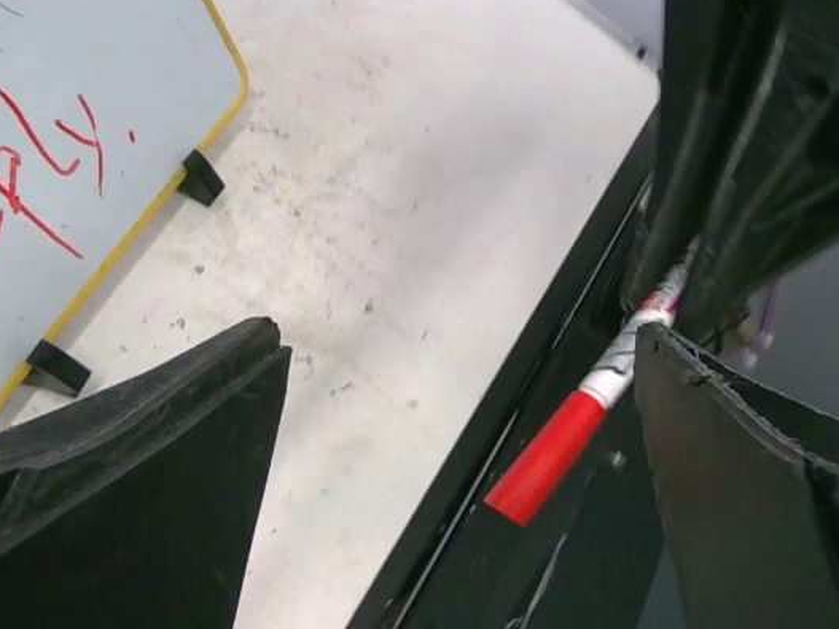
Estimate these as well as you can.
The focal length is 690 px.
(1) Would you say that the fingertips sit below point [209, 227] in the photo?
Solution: yes
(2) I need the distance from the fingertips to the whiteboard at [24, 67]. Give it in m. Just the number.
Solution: 0.288
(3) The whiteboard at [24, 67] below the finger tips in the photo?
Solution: no
